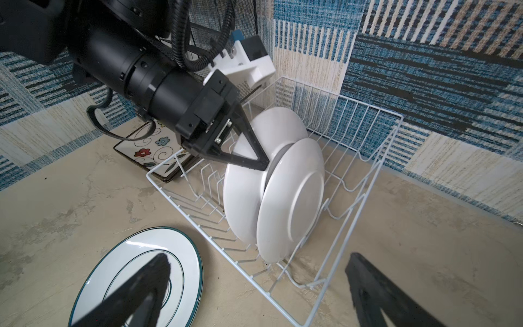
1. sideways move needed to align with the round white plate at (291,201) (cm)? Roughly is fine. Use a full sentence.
I need to move sideways to line up with the round white plate at (291,201), and the move is 5 cm to the right.
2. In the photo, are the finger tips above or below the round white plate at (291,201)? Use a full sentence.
In the photo, the finger tips are below the round white plate at (291,201).
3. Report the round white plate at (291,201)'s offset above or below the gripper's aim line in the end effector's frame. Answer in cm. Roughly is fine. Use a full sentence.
The TCP, moving up or down in the gripper's own frame to center on the round white plate at (291,201), needs to go 8 cm down.
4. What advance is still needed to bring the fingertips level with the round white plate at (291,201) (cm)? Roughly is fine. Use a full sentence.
The approach-axis offset between the TCP and the round white plate at (291,201) is 14 cm.
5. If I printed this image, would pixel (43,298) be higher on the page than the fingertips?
No.
